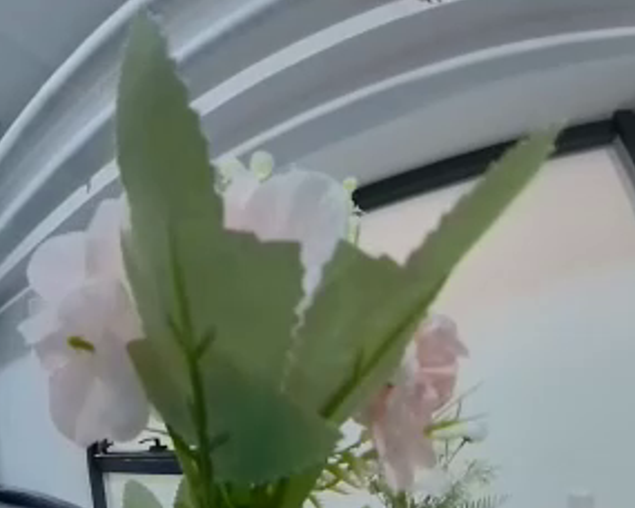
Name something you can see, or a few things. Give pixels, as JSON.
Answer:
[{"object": "blooms", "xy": [90, 330]}]

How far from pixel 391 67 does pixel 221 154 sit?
611 millimetres

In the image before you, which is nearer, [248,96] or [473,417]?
[473,417]

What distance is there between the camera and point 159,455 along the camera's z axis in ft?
3.98

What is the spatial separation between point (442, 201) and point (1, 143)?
1.50m

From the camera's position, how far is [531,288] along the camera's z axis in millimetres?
1055

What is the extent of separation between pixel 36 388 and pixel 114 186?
3.747 feet

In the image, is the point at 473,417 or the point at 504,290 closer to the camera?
the point at 473,417

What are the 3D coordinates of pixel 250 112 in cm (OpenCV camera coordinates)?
(-20.1, -47.5, 112.8)

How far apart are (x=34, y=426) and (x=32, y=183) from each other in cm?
126.1

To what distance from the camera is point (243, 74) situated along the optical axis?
38.62 inches

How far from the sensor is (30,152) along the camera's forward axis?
0.89m

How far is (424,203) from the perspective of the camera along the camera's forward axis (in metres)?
1.26

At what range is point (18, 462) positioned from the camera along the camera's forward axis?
1151mm

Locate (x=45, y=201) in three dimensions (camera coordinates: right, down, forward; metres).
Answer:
(-1.018, -0.276, 1.075)

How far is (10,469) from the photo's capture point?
1.16 meters

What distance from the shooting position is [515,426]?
924 mm
